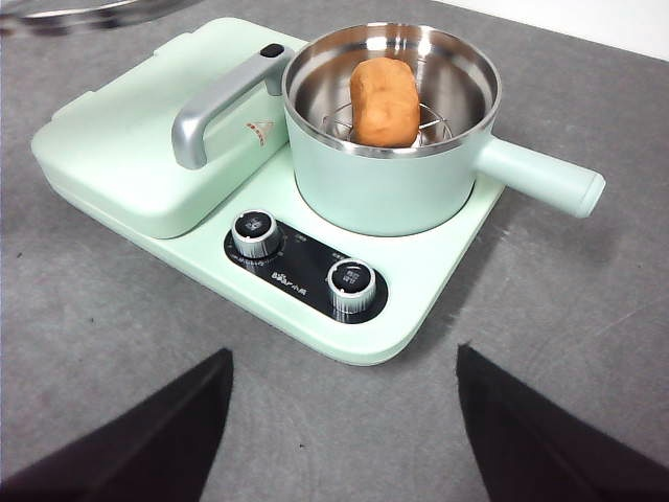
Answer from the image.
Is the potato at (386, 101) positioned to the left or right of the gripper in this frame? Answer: Right
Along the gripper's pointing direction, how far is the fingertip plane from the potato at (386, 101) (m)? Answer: 0.245 metres
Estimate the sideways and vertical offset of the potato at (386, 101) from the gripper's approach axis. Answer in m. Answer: Right 0.030 metres; up 0.049 metres
